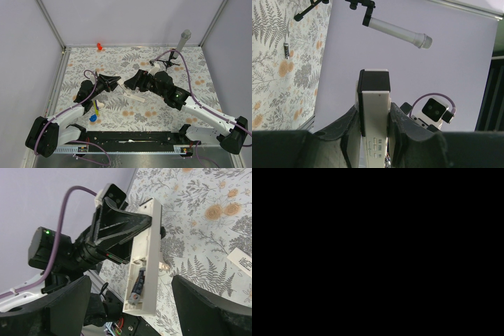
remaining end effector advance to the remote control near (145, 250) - 4.6 cm
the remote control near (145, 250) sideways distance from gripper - right: 1.6 cm
